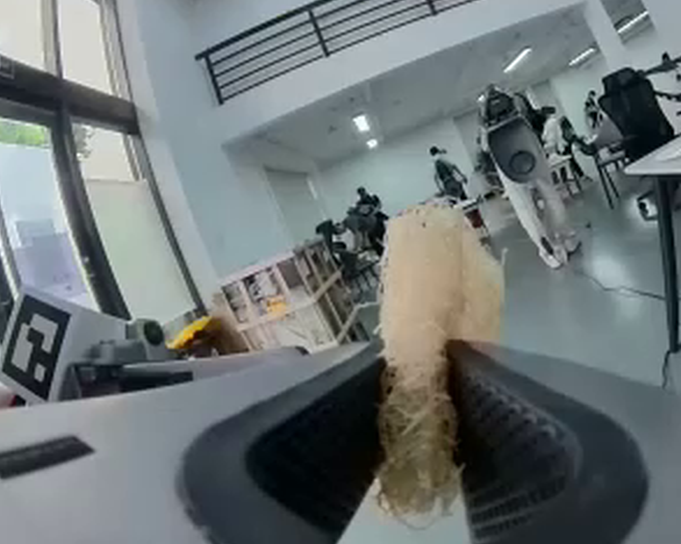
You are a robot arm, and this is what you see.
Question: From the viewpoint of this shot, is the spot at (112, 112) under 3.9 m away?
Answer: Yes

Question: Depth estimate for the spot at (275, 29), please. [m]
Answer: About 3.77 m

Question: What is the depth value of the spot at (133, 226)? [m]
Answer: About 2.87 m

